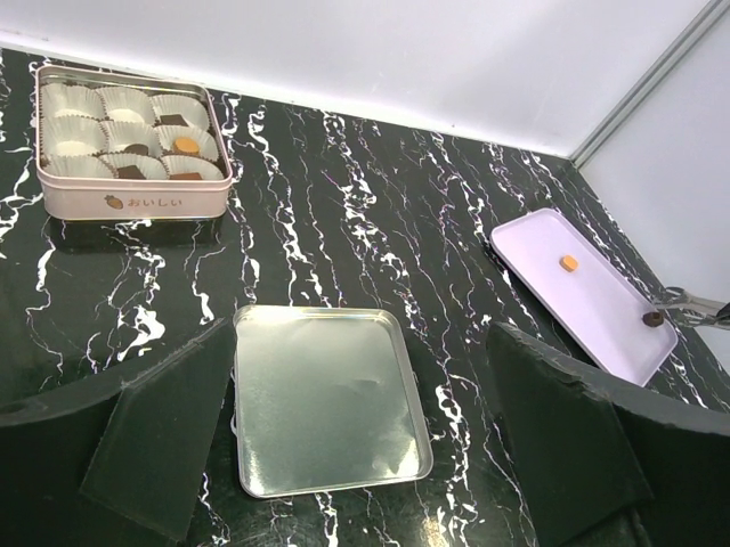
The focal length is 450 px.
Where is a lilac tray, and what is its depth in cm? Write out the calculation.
Location: (594, 302)
Opposite edges: (512, 221), (657, 368)
Size in the image = √((657 - 512)² + (368 - 221)²) = 206 px
Physical size ≈ 31.0 cm
Depth = focal length × physical size / size in the image = 450 × 31.0 / 206 = 67.7 cm
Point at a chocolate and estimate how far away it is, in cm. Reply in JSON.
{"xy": [130, 171], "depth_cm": 48.6}
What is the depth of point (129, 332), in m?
0.404
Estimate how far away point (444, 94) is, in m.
0.817
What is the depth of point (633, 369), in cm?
63.8
